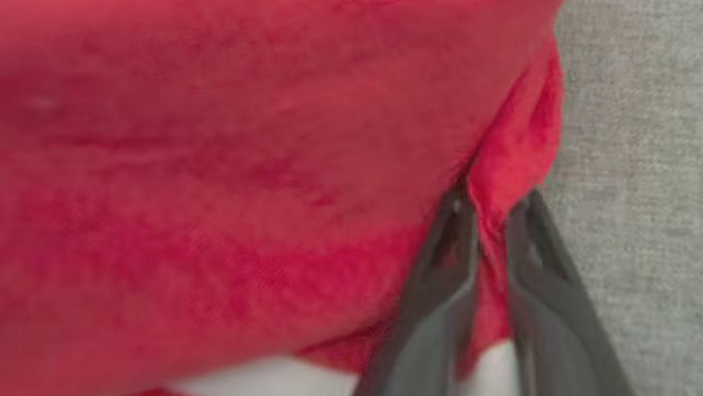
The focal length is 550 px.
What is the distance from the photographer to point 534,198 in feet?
0.288

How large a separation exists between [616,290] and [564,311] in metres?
0.023

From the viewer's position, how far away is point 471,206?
3.65 inches

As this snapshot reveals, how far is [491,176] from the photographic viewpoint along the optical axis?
94 millimetres

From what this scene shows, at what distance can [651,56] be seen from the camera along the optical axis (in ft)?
0.341

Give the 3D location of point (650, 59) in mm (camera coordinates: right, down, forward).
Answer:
(62, -29, 104)

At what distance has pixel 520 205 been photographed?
88mm

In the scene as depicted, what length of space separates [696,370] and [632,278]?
0.055 ft

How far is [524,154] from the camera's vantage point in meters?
0.094

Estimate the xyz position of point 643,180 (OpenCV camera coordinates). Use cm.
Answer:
(5.3, -0.3, 9.2)

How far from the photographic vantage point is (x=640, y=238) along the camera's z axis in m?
0.088

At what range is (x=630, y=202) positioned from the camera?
91mm

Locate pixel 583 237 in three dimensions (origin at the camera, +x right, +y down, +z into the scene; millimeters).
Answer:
(40, 7, 91)

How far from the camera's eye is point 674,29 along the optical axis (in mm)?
106

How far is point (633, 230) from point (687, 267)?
0.42 inches
